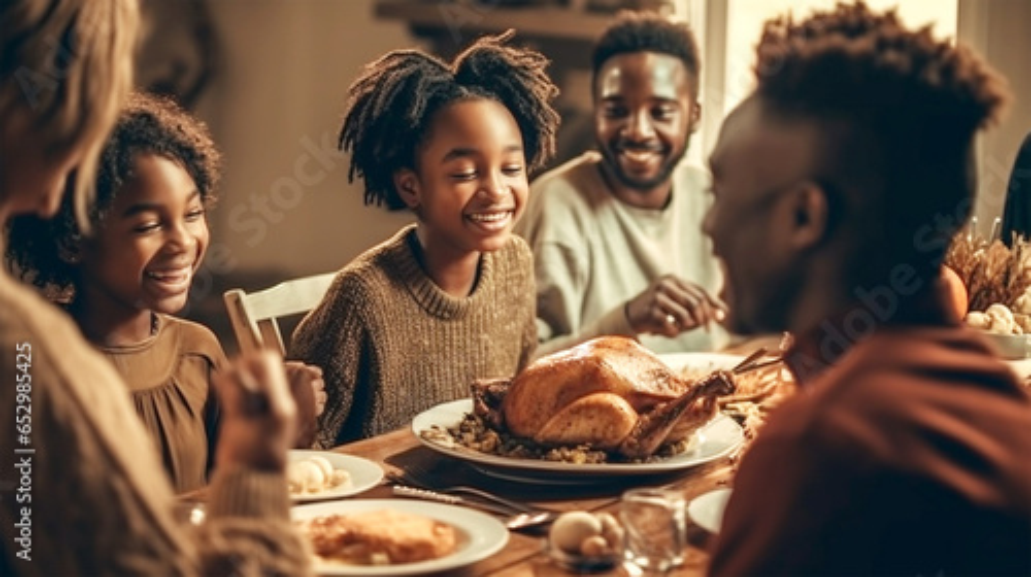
What's the depth to the white dinner plate located at (561, 470)? Round it.
2.4m

How much length does the white dinner plate located at (561, 470) have? Round it.
0.4m

Let me know the depth of the roasted turkey. Round it.
2.5m

What distance is there between the roasted turkey located at (601, 398) and the girl with braided hair located at (450, 246)? Round it.
0.6m

